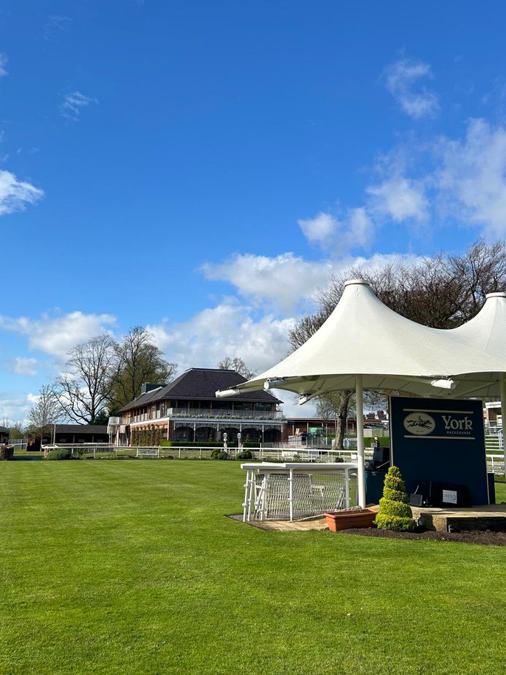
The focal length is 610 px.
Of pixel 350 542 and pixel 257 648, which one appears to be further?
pixel 350 542

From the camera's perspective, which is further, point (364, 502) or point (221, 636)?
point (364, 502)

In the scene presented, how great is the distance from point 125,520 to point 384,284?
2954cm

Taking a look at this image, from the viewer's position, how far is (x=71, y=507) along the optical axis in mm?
11538

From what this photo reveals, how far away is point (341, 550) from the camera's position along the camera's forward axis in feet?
25.2

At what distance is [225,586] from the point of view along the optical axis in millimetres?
5808

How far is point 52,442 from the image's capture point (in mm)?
71377

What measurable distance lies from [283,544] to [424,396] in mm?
5367

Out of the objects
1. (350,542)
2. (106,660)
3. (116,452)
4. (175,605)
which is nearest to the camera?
(106,660)

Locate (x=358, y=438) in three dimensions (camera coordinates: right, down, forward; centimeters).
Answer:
(180, 172, 1052)

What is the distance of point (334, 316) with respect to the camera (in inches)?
460

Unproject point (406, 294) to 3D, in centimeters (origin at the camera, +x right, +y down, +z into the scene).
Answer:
(868, -241, 3489)

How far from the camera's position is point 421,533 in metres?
9.06

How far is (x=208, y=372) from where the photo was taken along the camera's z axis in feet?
208

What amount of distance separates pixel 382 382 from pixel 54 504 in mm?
6948

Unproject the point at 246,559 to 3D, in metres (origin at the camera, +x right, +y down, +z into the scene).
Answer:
(-0.07, 2.53, 7.01)

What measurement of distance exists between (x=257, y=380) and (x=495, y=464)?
1106 centimetres

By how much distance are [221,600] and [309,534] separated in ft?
12.0

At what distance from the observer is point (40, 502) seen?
12458 millimetres

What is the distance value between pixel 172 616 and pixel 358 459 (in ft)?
19.8

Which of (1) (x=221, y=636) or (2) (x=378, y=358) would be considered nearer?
(1) (x=221, y=636)

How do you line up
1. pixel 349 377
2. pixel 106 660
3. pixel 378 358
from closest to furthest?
pixel 106 660 → pixel 378 358 → pixel 349 377

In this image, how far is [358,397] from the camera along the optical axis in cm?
1070
